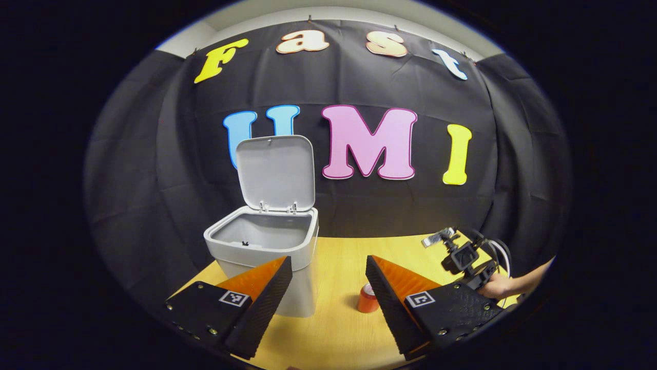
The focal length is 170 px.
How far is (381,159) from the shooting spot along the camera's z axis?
0.582 metres

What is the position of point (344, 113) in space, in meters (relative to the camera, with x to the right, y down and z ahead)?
(0.054, -0.317, 0.534)

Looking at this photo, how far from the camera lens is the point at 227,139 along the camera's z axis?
581 mm

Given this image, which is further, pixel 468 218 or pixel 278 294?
pixel 468 218

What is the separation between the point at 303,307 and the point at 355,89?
30.63 inches

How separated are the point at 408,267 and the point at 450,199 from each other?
0.398 m

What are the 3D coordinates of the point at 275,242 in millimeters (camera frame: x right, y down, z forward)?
(-156, 172, 436)

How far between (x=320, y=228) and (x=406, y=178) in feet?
1.454

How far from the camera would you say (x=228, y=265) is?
232 millimetres

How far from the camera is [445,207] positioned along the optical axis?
0.614 meters

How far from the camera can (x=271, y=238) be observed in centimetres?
43.4

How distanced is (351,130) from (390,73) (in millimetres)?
342

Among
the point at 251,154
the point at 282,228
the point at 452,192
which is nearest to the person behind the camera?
the point at 251,154

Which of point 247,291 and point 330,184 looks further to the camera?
point 330,184

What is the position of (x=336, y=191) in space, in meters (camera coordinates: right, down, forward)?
(0.031, 0.007, 0.646)

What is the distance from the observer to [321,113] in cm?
54.4

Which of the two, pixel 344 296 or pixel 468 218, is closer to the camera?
pixel 344 296

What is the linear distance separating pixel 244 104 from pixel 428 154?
789 millimetres

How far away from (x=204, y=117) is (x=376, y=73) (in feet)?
2.661

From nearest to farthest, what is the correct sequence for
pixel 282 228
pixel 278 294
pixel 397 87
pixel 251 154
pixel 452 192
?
pixel 278 294
pixel 251 154
pixel 282 228
pixel 397 87
pixel 452 192

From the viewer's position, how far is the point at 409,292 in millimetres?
77

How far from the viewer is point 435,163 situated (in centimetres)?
55.9

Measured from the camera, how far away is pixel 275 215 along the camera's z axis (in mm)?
402
